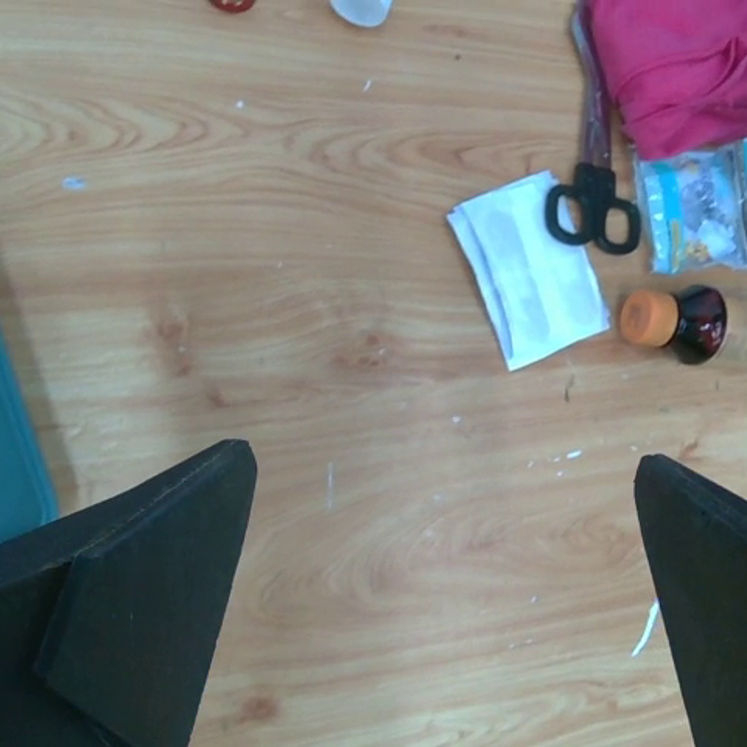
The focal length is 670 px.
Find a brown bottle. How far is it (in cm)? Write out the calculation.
Pixel: (722, 330)
Edges: (708, 364), (720, 295)
Size in the image = √((720 - 708)² + (364 - 295)²) = 70 px
Actual size ≈ 3.7 cm
Distance from the camera = focal length × actual size / size in the image = 670 × 3.7 / 70 = 35.4 cm
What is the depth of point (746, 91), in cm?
37.1
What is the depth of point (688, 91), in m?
0.359
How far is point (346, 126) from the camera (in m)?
0.333
